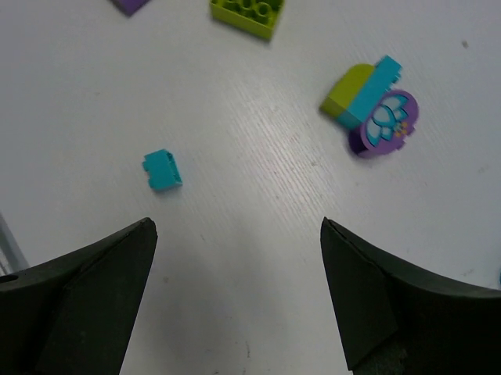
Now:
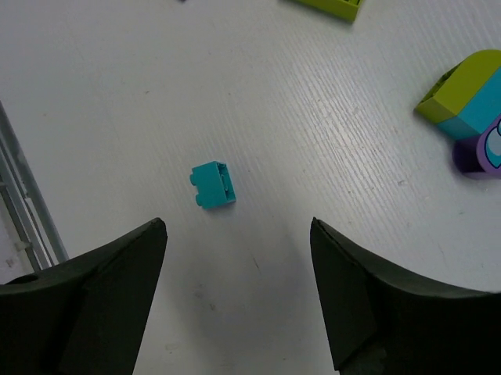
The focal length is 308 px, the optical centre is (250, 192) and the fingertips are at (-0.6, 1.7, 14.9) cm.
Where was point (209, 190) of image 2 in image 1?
[160, 175]
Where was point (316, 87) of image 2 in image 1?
[244, 90]
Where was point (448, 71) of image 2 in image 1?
[339, 78]
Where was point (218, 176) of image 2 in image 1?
[167, 163]
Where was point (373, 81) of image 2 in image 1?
[287, 86]
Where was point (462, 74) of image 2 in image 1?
[346, 80]
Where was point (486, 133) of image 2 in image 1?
[365, 121]
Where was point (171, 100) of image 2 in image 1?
[121, 100]
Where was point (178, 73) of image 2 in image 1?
[126, 77]
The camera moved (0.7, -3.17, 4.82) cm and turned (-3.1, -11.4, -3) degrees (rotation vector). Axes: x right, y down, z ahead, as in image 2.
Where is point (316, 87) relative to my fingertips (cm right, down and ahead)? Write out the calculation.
Same point in image 1: (244, 90)
Lens distortion: small
With the camera's turn undone = (244, 90) rotated by (3.1, 11.4, 3) degrees = (312, 71)
Parallax in y = 71 − 87 = -16 px
Pixels from centre = 71 − 192 = -121 px
Depth = (focal length × move down − pixels from centre × move ahead) / parallax = (308 × (-3.17) − (-121) × 4.82) / (-16) = (-976.36 − (-583.22)) / (-16) = -393.14 / (-16) = 24.6 cm
Right of the camera = (x − centre x) × depth / focal length = (316 − 250) × 24.6 / 308 = 5.3 cm
Down from the camera = (y − centre y) × depth / focal length = (87 − 192) × 24.6 / 308 = -8.4 cm
Offset = (right, down, depth) − fingertips = (5.3, -8.4, 24.6) − (-0.6, 1.7, 14.9) = (5.9, -10.1, 9.7) cm
If I closed now, would that point be between the fingertips? no
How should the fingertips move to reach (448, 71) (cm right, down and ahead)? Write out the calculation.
Same point in image 1: (339, 78)
Lens distortion: small, but the point shifts too little to triangulate reliably
Depth ≈ 21.5 cm
Right of the camera ≈ 14.1 cm
Down from the camera ≈ -8.6 cm
Offset = (right, down, depth) − fingertips = (14.1, -8.6, 21.5) − (-0.6, 1.7, 14.9) = (14.7, -10.3, 6.6) cm
If I closed now, would that point be between the fingertips? no
